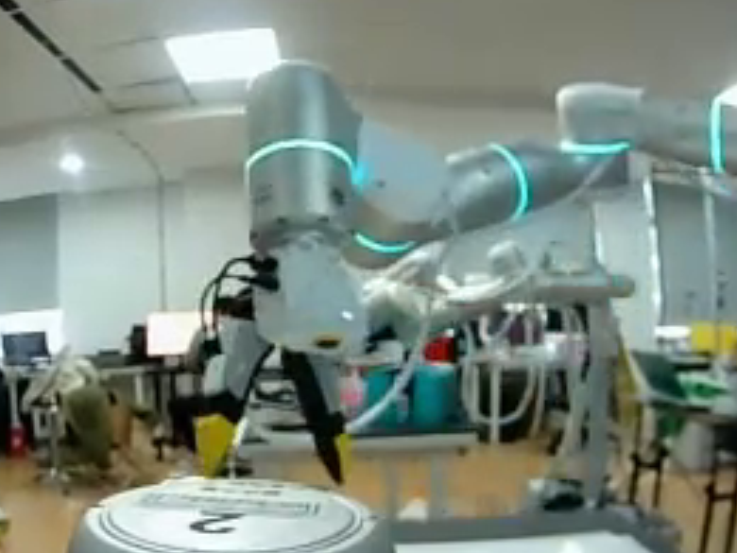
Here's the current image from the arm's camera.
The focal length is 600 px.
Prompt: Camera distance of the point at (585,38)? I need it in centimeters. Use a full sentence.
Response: The estimated depth of the point at (585,38) from the camera is 320.7 cm.

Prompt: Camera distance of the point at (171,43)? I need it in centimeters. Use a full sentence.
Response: The estimated depth of the point at (171,43) from the camera is 301.8 cm.

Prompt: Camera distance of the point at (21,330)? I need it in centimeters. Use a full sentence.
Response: The estimated depth of the point at (21,330) from the camera is 476.9 cm.

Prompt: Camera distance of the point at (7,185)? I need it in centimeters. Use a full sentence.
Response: The estimated depth of the point at (7,185) from the camera is 463.5 cm.

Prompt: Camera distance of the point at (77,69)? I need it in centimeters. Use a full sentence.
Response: The estimated depth of the point at (77,69) from the camera is 311.1 cm.

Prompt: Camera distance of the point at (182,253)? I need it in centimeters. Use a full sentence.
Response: The estimated depth of the point at (182,253) from the camera is 504.4 cm.

